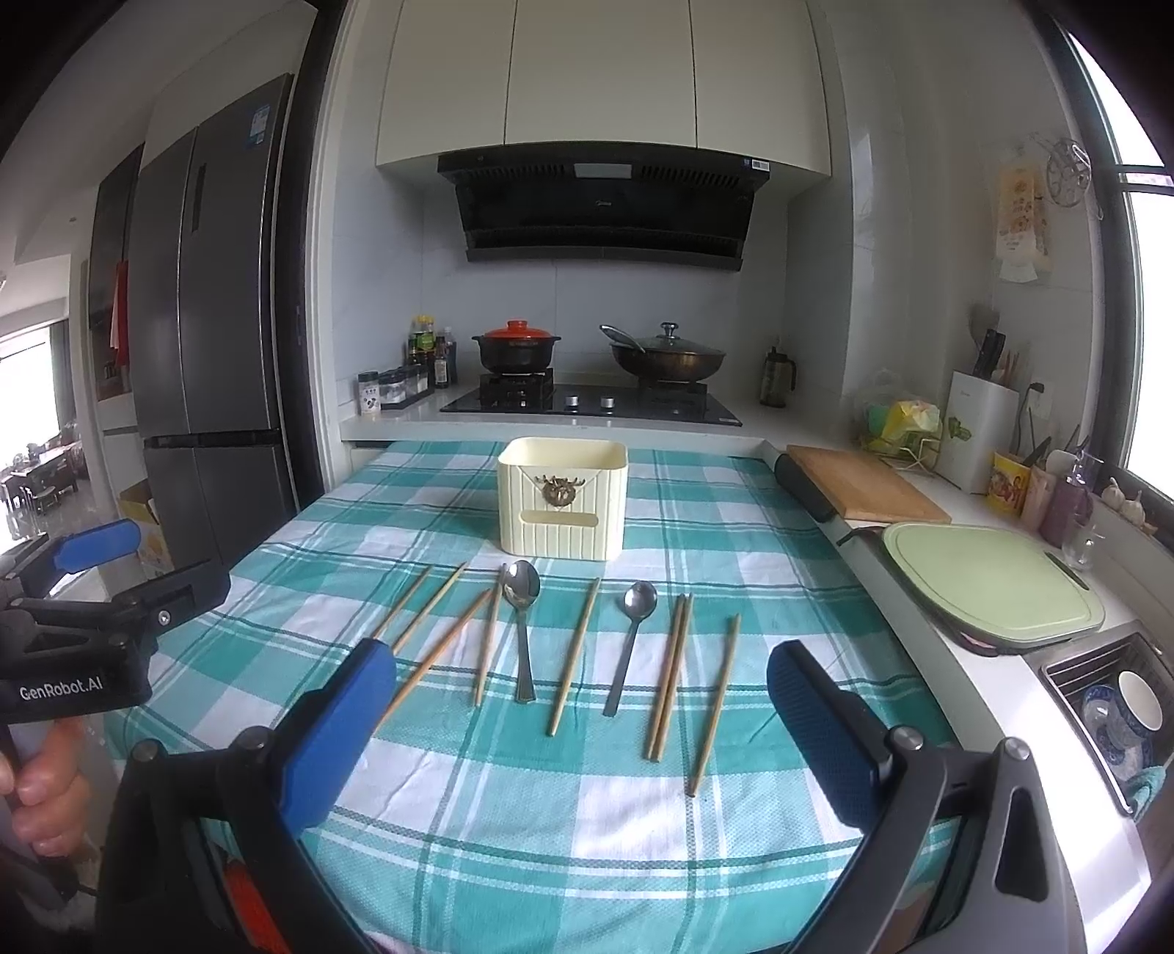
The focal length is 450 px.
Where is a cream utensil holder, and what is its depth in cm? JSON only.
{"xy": [560, 488], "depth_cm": 54.5}
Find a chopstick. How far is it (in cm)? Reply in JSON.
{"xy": [723, 680], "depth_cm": 38.3}
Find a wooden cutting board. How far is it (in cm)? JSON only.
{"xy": [858, 485], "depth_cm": 64.6}
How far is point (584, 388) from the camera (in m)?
1.398
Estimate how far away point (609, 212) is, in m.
1.140
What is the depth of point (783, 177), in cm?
95.0
